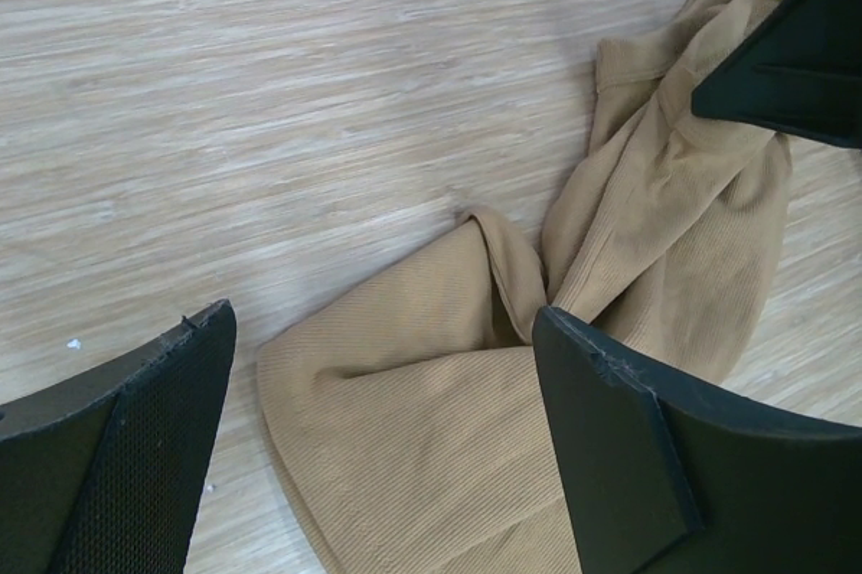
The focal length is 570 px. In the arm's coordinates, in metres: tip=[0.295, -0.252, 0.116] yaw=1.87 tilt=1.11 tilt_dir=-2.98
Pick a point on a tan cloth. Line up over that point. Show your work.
Tan cloth: at (402, 401)
Going straight down, the gripper lands at: (330, 338)
Offset right in the picture ≈ 0.030 m
Offset up in the picture ≈ -0.025 m
Picture right, in the arm's axes = (cos(yaw), sin(yaw)) = (cos(1.87), sin(1.87)) = (-0.295, 0.956)
Picture up, in the arm's axes = (-sin(yaw), cos(yaw)) = (-0.956, -0.295)
Move = offset right × picture right + offset up × picture up = 0.030 × (-0.295, 0.956) + (-0.025) × (-0.956, -0.295) = (0.015, 0.036) m
Target = tip + move = (0.295, -0.252) + (0.015, 0.036) = (0.310, -0.216) m
Distance to move = √(0.015² + 0.036²) = 0.039 m
Lined up before the move (within 0.02 m)? 0.039 ≥ 0.02, so no
